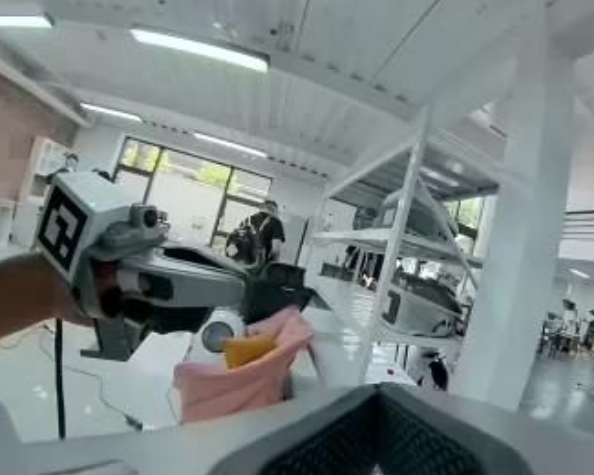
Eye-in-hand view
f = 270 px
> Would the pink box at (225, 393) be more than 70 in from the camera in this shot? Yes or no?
no
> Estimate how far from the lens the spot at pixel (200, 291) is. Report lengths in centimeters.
It's roughly 22.1 cm from the lens.
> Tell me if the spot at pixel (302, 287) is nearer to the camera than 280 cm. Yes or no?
yes
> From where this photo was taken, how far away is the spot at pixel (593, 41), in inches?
Depth: 28.5 in.
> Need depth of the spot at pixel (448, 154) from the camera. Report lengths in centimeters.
About 109.7 cm.
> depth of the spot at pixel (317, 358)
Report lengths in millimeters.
Roughly 1744 mm.
